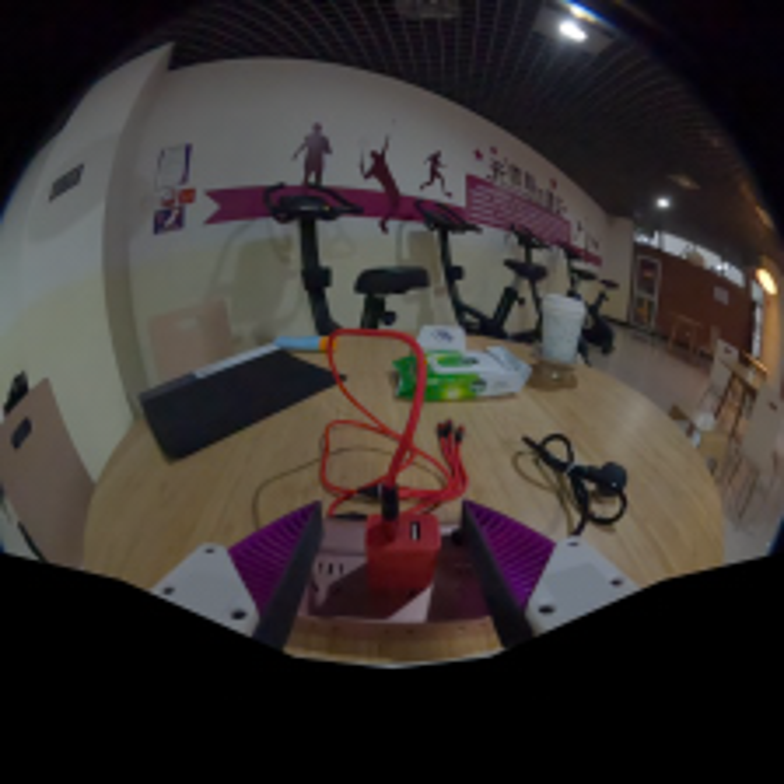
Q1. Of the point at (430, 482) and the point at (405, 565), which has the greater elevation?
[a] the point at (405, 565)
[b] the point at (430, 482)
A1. a

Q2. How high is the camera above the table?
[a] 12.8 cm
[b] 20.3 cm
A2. b

